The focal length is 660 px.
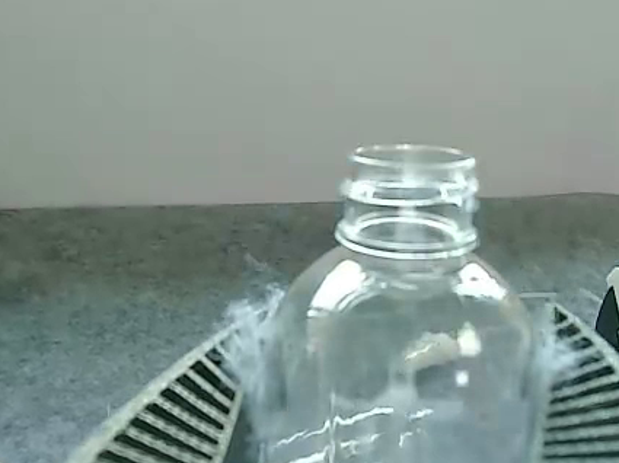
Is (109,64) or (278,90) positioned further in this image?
(278,90)

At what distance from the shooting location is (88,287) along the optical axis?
14.79 inches

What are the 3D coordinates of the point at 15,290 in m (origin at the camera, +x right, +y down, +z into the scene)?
(-0.162, 0.032, 0.364)

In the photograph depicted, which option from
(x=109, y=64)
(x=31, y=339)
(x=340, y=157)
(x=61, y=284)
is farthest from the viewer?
(x=340, y=157)

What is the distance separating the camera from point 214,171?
1.556 feet

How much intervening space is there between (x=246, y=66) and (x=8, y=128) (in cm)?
15.7

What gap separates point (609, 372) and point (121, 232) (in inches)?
14.60

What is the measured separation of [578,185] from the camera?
1.925ft

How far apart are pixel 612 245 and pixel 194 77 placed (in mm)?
338

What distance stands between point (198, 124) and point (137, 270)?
115mm

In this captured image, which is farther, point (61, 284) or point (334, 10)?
point (334, 10)

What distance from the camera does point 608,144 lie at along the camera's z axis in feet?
1.882

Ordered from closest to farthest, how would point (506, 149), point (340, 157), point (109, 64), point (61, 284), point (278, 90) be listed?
point (61, 284), point (109, 64), point (278, 90), point (340, 157), point (506, 149)

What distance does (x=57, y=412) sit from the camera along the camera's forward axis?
292 millimetres

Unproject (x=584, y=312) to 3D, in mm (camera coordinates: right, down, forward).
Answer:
(175, 51, 421)

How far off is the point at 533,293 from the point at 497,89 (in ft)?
0.561

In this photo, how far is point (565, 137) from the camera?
55.5cm

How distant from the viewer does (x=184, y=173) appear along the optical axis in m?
0.468

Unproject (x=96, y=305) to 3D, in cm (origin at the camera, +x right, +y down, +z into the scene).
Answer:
(-11.6, 4.0, 36.2)

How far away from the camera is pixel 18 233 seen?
414 mm

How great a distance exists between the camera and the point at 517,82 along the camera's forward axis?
0.513m

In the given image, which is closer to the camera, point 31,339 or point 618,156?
point 31,339

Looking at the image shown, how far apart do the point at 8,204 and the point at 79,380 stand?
184 millimetres
